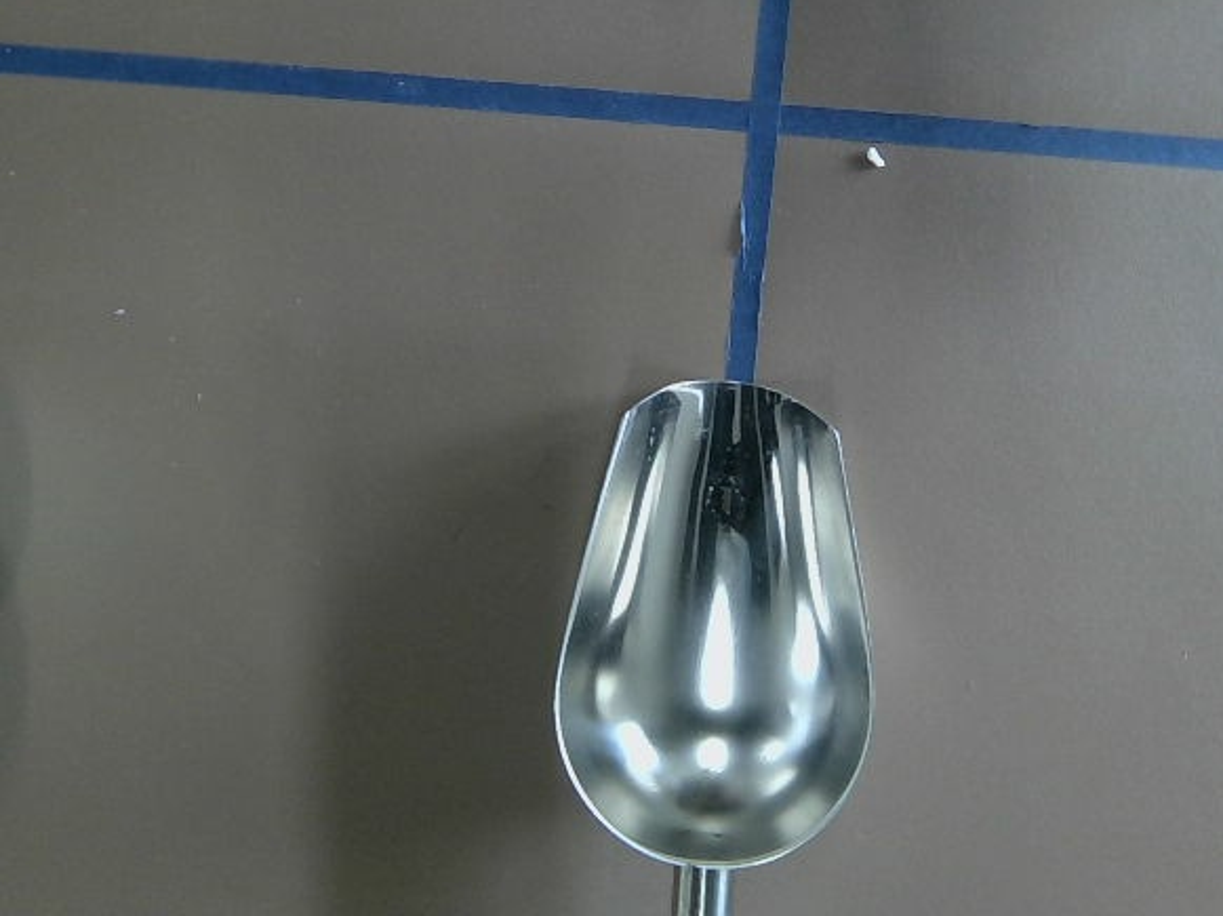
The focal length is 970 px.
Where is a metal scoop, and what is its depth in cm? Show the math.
Pixel: (716, 643)
Endpoints: (713, 382), (713, 868)
Apparent span = 868 − 382 = 486 px
Actual span ≈ 15.3 cm
Distance from the camera = focal length × actual span / apparent span = 970 × 15.3 / 486 = 30.5 cm
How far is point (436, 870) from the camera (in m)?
0.343
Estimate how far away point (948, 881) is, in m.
0.339
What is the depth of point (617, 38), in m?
0.326
